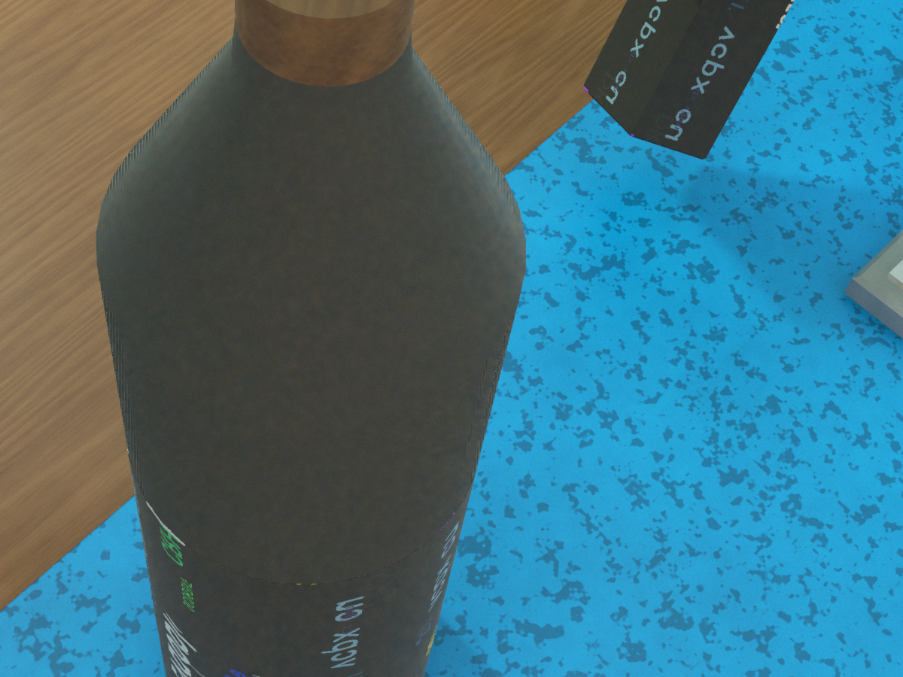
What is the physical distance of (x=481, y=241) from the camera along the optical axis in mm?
291

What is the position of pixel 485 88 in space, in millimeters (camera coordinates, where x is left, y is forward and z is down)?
(-15, 646, -107)

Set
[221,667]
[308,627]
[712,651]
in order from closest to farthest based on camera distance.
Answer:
[308,627], [221,667], [712,651]

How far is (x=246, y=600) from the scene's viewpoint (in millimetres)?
364

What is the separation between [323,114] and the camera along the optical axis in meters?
0.254

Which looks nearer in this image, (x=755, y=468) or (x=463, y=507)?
(x=463, y=507)

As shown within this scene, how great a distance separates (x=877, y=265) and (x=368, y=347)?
0.369 metres

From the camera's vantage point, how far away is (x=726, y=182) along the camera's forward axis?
63.2 centimetres

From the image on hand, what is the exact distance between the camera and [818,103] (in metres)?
0.661

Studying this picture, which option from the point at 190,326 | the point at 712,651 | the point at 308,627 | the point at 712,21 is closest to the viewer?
the point at 190,326

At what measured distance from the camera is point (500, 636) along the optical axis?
0.514m

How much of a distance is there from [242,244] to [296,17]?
0.049 m

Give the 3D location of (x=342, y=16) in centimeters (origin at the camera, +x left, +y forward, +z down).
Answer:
(1.7, 23.7, -5.1)

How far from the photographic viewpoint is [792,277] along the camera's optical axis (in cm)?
60.9

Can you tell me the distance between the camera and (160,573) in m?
0.391

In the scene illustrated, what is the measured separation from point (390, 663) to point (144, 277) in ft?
0.573

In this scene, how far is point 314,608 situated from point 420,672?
4.52 inches

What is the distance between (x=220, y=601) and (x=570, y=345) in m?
0.241

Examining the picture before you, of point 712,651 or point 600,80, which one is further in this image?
point 600,80

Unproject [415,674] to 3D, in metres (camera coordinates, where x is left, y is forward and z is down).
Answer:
(0.011, 0.461, 0.103)

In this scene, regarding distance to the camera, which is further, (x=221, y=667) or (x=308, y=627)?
(x=221, y=667)

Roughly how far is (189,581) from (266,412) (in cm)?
10.3

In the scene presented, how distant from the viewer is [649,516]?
1.787 feet
